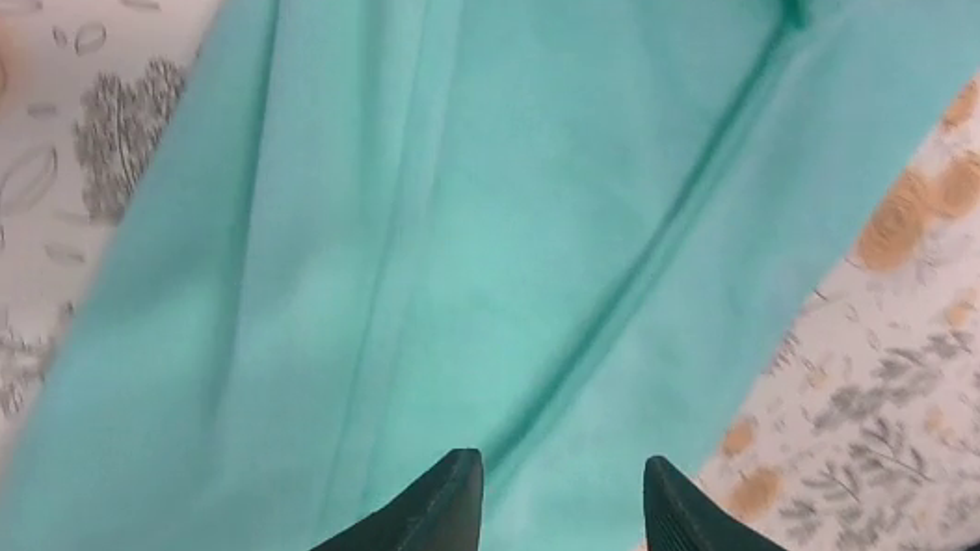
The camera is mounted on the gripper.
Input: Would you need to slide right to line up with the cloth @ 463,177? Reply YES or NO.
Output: NO
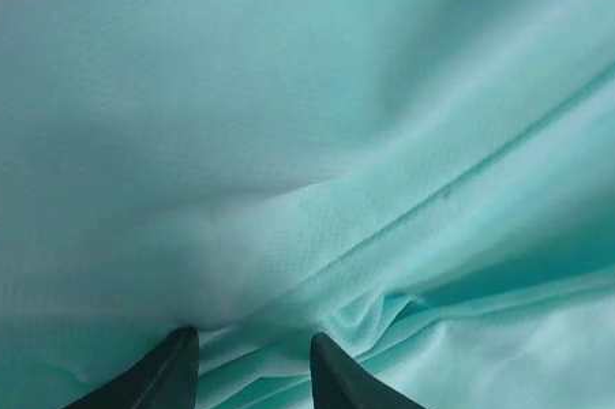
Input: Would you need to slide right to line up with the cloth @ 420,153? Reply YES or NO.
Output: YES
